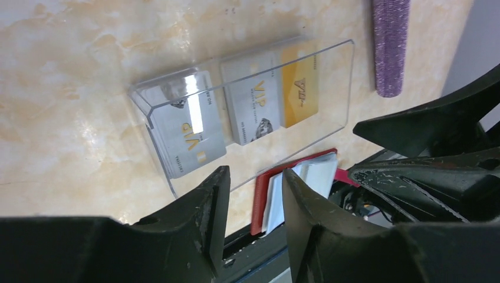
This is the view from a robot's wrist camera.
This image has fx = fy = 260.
Out of the white credit card seen at (252,94) and the gold card seen at (301,88), which is farther from where the gripper's fingertips are? gold card
To bring the red wallet seen at (263,178) over to the white credit card seen at (252,94), does the robot need to move it down or up in the image? up
i'm wondering: would 4.5 centimetres forward leave the fingertips short of the red wallet seen at (263,178)? Return a boolean. True
